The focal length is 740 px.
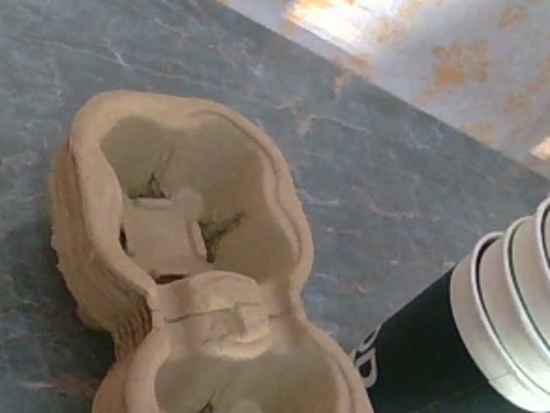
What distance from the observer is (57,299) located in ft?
1.08

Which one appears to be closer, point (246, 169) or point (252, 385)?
point (252, 385)

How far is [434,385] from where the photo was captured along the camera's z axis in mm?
350

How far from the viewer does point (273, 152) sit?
13.78 inches

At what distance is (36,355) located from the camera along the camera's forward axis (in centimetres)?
31.1

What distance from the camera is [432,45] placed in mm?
604

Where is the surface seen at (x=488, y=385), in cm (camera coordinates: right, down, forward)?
(9.5, 8.0, 33.1)

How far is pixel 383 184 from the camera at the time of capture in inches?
20.83

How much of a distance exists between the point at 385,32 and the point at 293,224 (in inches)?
12.23

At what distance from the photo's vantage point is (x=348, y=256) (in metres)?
0.47

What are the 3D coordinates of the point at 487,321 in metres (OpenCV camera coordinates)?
(0.091, 0.050, 0.321)

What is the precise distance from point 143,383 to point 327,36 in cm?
40.2

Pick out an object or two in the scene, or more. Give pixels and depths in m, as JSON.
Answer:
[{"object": "brown pulp cup carrier", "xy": [207, 391], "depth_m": 0.290}]

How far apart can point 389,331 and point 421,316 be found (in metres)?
0.03

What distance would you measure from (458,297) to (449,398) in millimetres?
50

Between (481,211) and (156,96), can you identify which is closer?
(156,96)

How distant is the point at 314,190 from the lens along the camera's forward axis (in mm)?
480

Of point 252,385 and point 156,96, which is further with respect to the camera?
point 156,96
